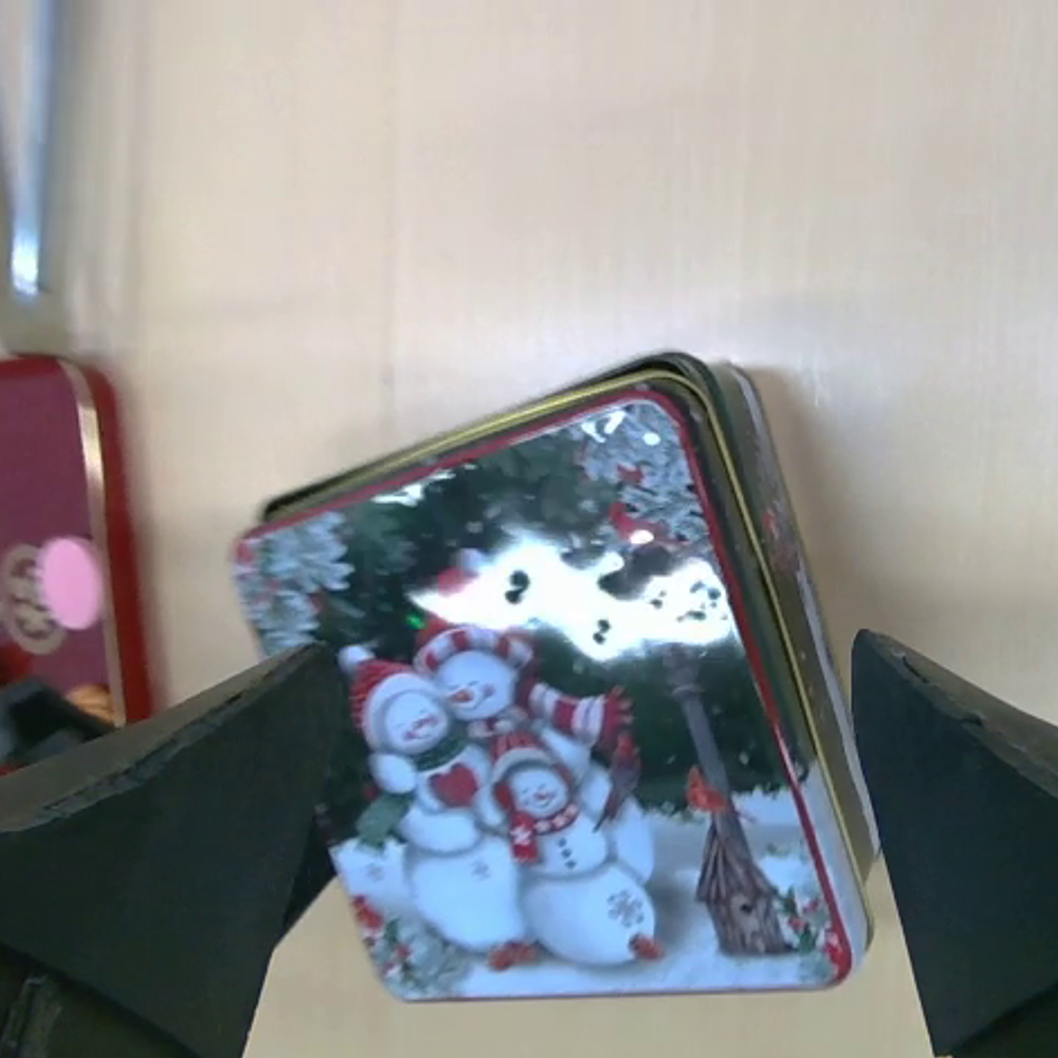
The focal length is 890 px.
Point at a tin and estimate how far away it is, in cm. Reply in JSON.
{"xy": [589, 796], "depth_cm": 24.5}
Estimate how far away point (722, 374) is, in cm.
24.3
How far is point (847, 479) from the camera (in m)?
0.27
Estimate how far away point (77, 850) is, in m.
0.08
